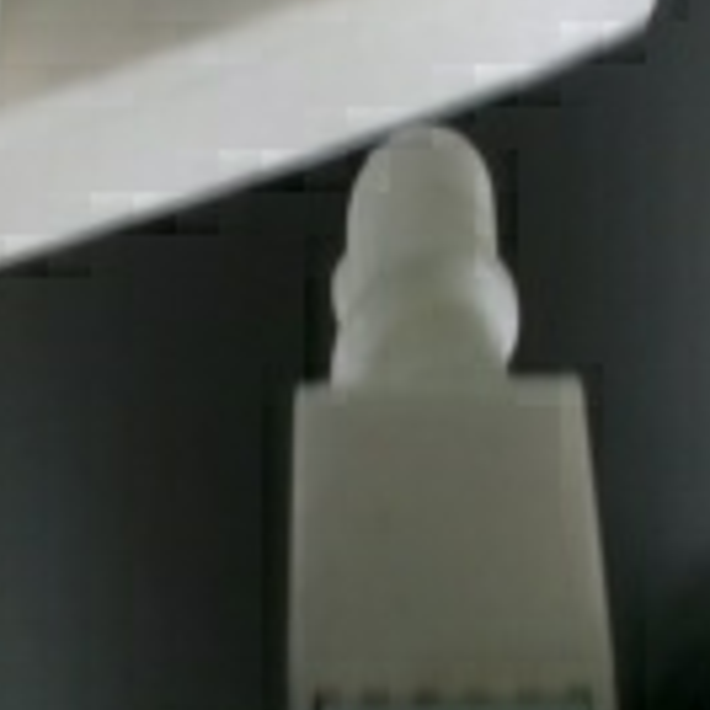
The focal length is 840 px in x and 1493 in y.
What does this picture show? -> A blurry close-up shows a pale grey piece with a blocky base and a rounded, knobbed tip reaching up to a white slanted surface against a dark background.
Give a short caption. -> Pale rounded tip near a white edge
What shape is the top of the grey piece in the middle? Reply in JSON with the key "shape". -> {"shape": "rounded"}
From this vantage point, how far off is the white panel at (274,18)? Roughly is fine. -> ~7 inches
